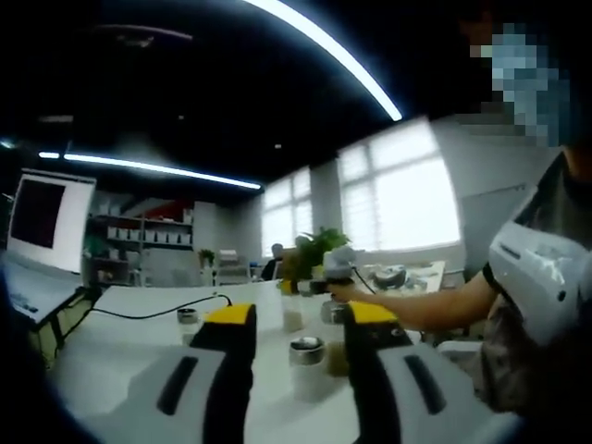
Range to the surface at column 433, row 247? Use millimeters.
1967 millimeters or so.

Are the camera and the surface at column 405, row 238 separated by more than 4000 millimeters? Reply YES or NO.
NO

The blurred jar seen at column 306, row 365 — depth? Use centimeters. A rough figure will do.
It's 17 centimeters away.

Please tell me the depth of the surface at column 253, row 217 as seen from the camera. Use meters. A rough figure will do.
I'd say 5.08 meters.

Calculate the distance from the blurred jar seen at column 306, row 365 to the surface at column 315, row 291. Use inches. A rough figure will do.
It comes to 10 inches.

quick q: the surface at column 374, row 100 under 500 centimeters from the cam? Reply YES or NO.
YES

